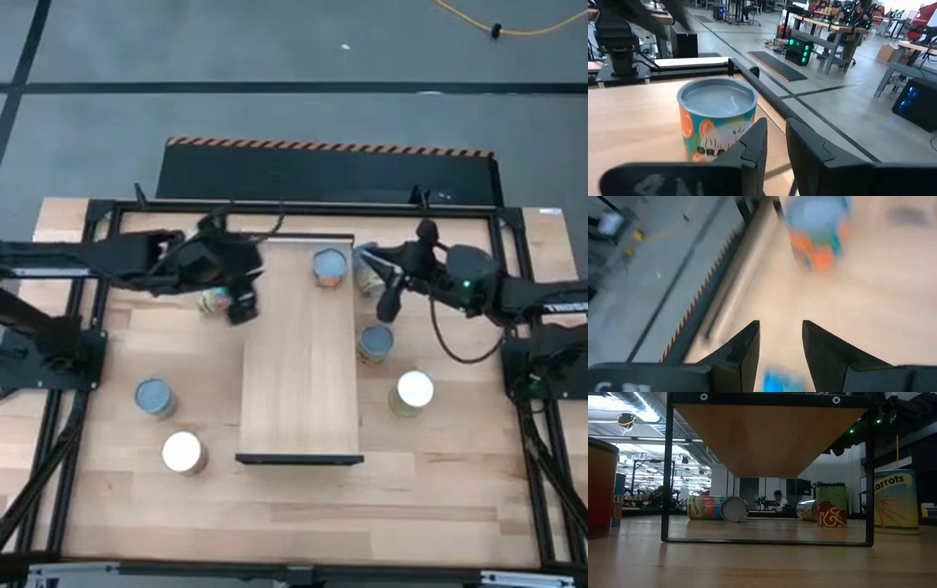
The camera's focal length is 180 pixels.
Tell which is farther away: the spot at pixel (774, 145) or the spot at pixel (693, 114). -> The spot at pixel (774, 145)
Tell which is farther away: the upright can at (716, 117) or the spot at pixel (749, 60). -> The spot at pixel (749, 60)
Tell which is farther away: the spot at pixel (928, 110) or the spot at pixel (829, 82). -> The spot at pixel (829, 82)
